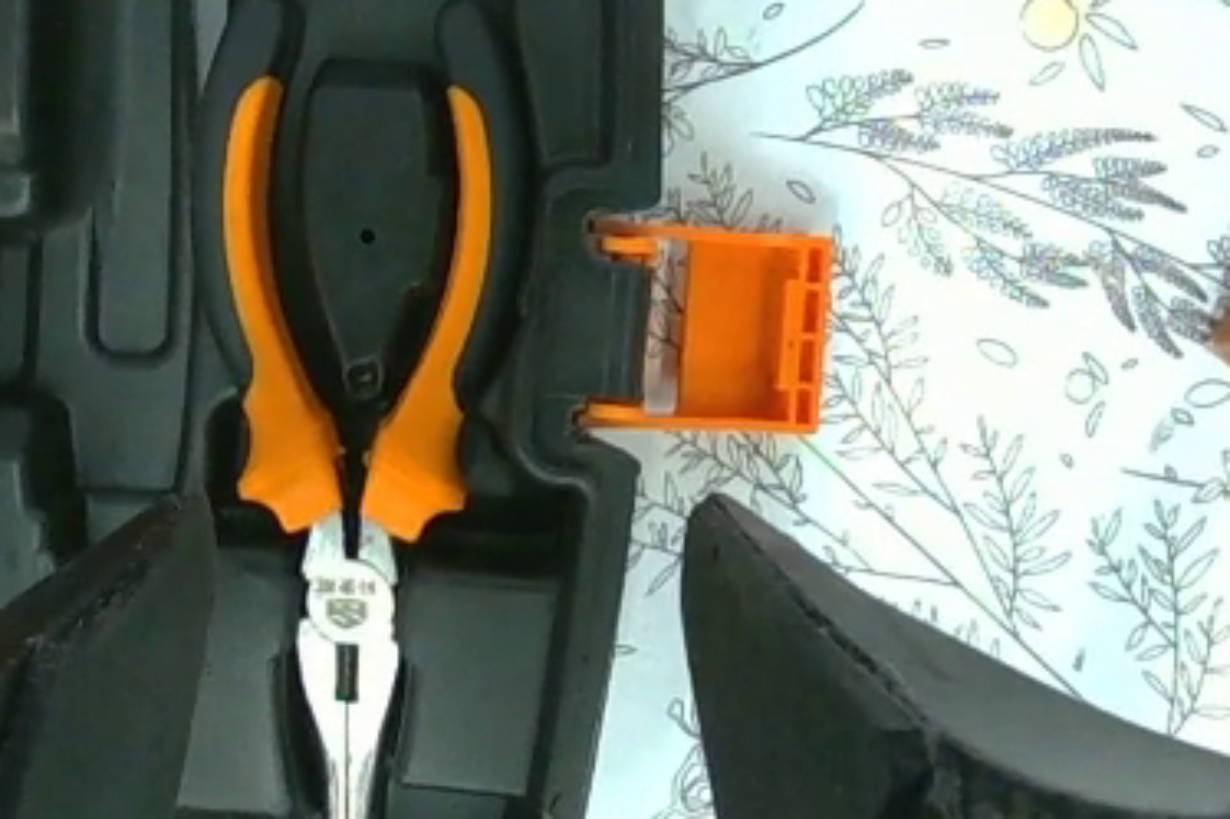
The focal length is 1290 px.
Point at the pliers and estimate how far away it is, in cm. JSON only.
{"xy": [294, 448], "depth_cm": 22.2}
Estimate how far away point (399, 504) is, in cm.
22.2
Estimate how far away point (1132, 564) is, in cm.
23.9
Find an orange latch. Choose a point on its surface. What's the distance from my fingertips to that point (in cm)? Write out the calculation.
Where the fingertips would meet: at (442, 527), depth ≈ 14.9 cm
Orange latch: at (748, 327), depth ≈ 23.6 cm
Forward = object depth − fingertip depth = 23.6 − 14.9 = 8.7 cm
Right of the fingertips ≈ 5.6 cm
Down from the fingertips ≈ -2.6 cm
Straight-line distance = √(forward² + right² + down²) = √(8.7² + 5.6² + (-2.6)²) = 10.7 cm
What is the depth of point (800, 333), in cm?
23.2
